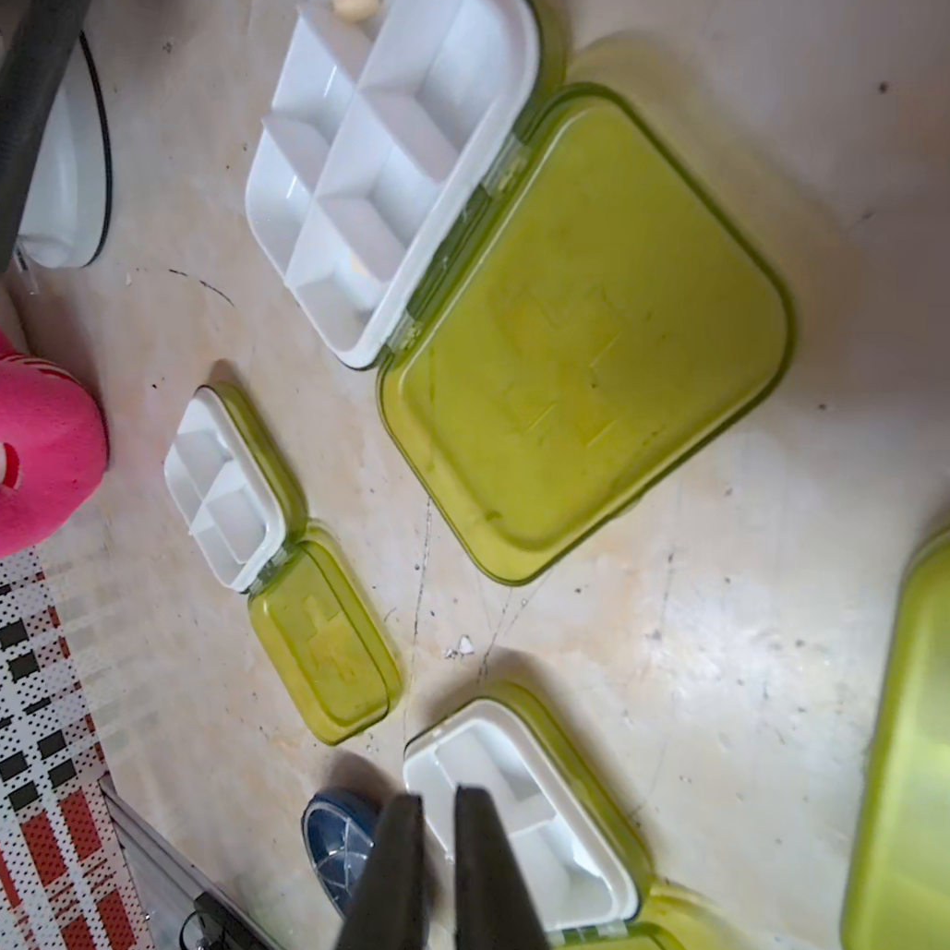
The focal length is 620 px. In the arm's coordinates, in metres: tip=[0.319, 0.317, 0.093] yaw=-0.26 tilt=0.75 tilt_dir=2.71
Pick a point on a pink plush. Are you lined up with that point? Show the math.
Pink plush: at (16, 426)
Going straight down, the gripper lands at: (662, 623)
Gap right in the image: about -0.307 m
Gap up in the image: about 0.003 m
Image right, in the arm's axes = (cos(yaw), sin(yaw)) = (cos(-0.26), sin(-0.26)) = (0.966, -0.257)
Image up, in the arm's axes = (-sin(yaw), cos(yaw)) = (0.257, 0.966)
Move = gap right * image right + gap up * image up = -0.307 * (0.966, -0.257) + 0.003 * (0.257, 0.966) = (-0.296, 0.082) m
New position = tip + move = (0.319, 0.317) + (-0.296, 0.082) = (0.023, 0.399) m
Distance to move = sqrt((-0.296)^2 + 0.082^2) = 0.307 m
Lined up (within 0.02 m)? 0.307 >= 0.02, so no
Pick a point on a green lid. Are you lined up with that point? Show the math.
Green lid: at (601, 337)
Going straight down, the gripper lands at: (662, 623)
Gap right in the image: about -0.020 m
Gap up in the image: about 0.063 m
Image right, in the arm's axes = (cos(yaw), sin(yaw)) = (cos(-0.26), sin(-0.26)) = (0.966, -0.257)
Image up, in the arm's axes = (-sin(yaw), cos(yaw)) = (0.257, 0.966)
Move = gap right * image right + gap up * image up = -0.020 * (0.966, -0.257) + 0.063 * (0.257, 0.966) = (-0.003, 0.066) m
New position = tip + move = (0.319, 0.317) + (-0.003, 0.066) = (0.316, 0.383) m
Distance to move = sqrt((-0.003)^2 + 0.066^2) = 0.066 m
Lined up (within 0.02 m)? 0.066 >= 0.02, so no
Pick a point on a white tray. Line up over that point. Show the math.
White tray: at (403, 91)
Going straight down, the gripper lands at: (662, 623)
Gap right in the image: about -0.064 m
Gap up in the image: about 0.111 m
Image right, in the arm's axes = (cos(yaw), sin(yaw)) = (cos(-0.26), sin(-0.26)) = (0.966, -0.257)
Image up, in the arm's axes = (-sin(yaw), cos(yaw)) = (0.257, 0.966)
Move = gap right * image right + gap up * image up = -0.064 * (0.966, -0.257) + 0.111 * (0.257, 0.966) = (-0.033, 0.124) m
New position = tip + move = (0.319, 0.317) + (-0.033, 0.124) = (0.286, 0.441) m
Distance to move = sqrt((-0.033)^2 + 0.124^2) = 0.128 m
Already lined up (within 0.02 m)? 0.128 >= 0.02, so no
